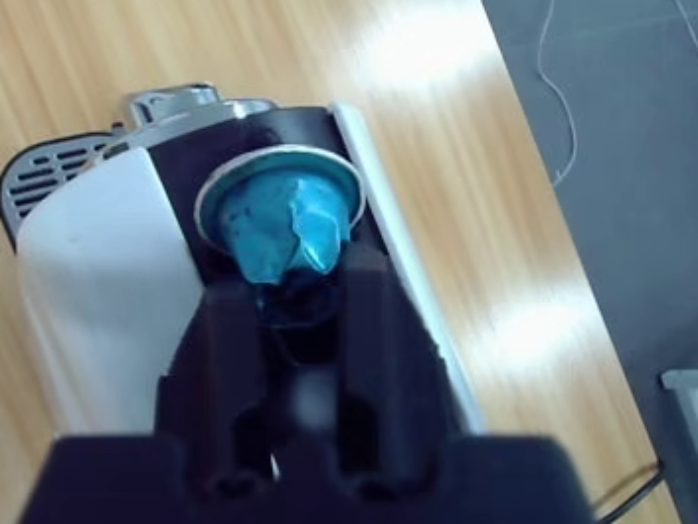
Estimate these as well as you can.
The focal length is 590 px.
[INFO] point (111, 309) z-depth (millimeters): 124
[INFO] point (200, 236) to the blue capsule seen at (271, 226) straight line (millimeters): 20
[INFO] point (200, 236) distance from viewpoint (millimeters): 121
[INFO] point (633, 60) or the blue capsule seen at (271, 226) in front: blue capsule seen at (271, 226)
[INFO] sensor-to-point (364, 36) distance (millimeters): 446
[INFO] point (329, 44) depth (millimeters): 428
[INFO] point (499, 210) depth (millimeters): 481
